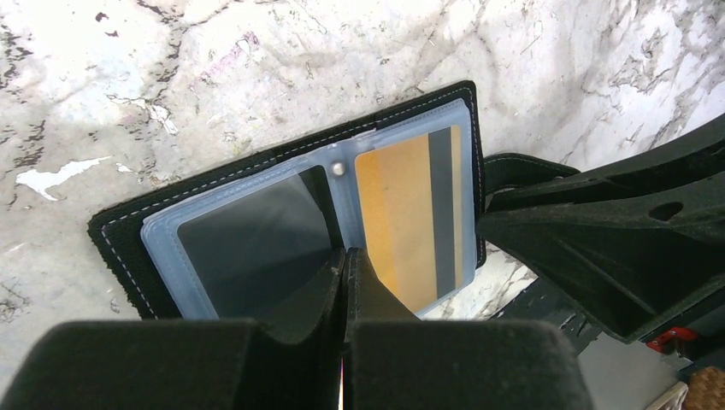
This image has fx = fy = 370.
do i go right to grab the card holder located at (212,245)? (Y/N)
N
